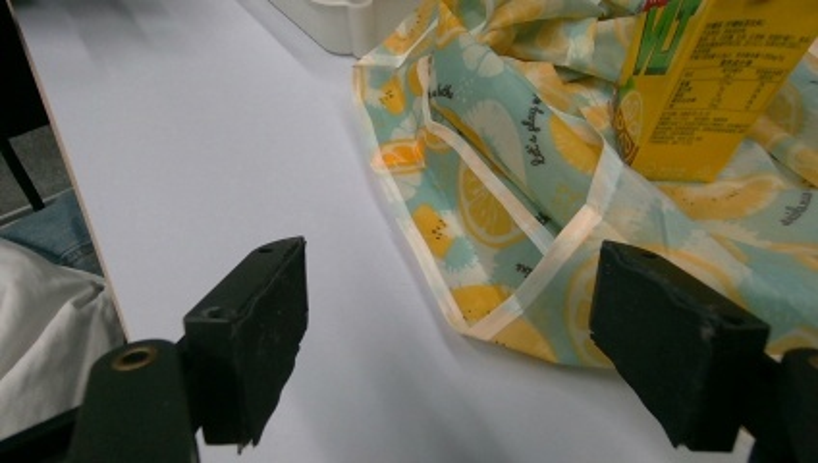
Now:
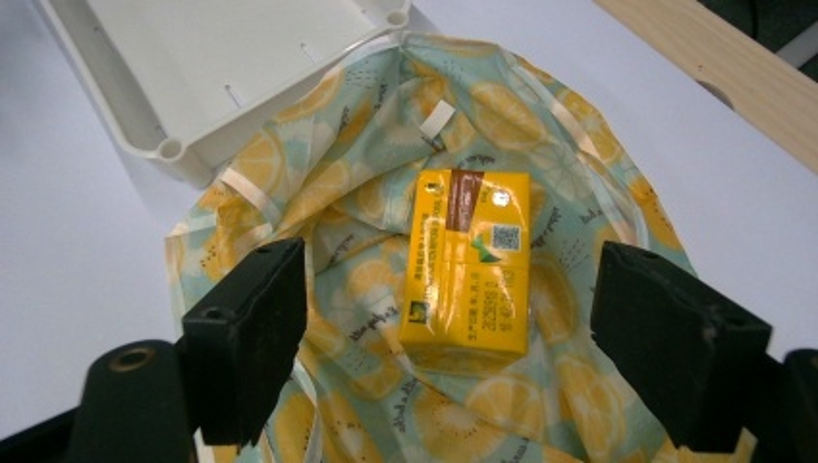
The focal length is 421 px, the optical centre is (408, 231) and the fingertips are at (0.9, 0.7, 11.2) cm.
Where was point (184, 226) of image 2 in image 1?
[369, 58]
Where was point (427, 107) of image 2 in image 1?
out of view
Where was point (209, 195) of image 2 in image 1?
[390, 40]
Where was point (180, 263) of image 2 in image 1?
[363, 93]
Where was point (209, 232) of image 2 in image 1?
[388, 74]
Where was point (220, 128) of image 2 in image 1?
out of view
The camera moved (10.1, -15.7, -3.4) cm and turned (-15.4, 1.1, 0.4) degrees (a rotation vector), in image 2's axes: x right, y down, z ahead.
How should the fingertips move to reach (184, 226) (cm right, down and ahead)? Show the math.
Match in image 1: (369, 58)
Lens distortion: small
Without the rotation = (369, 58) rotated by (15.4, -1.1, -0.4) degrees = (352, -95)
Shift in y = -95 - 226 = -321 px
Pixels from centre = -95 - 231 = -326 px
Depth = (focal length * move down - pixels from centre * move ahead) / shift = (421 * (-15.7) - (-326) * (-3.4)) / (-321) = (-6609.7 - 1108.4) / (-321) = -7718.1 / (-321) = 24.0 cm
Right of the camera = (x - centre x) * depth / focal length = (184 - 408) * 24.0 / 421 = -12.8 cm
Down from the camera = (y - centre y) * depth / focal length = (226 - 231) * 24.0 / 421 = -0.3 cm
Offset = (right, down, depth) - fingertips = (-12.8, -0.3, 24.0) - (0.9, 0.7, 11.2) = (-13.7, -1.0, 12.8) cm
Between the fingers? no
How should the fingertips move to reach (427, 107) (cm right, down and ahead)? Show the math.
Match in image 1: out of view, so can't triangulate
Depth ≈ 25.2 cm
Right of the camera = (x - centre x) * depth / focal length = (427 - 408) * 25.2 / 421 = 1.1 cm
Down from the camera = (y - centre y) * depth / focal length = (107 - 231) * 25.2 / 421 = -7.4 cm
Offset = (right, down, depth) - fingertips = (1.1, -7.4, 25.2) - (0.9, 0.7, 11.2) = (0.2, -8.1, 14.0) cm
Between the fingers? no
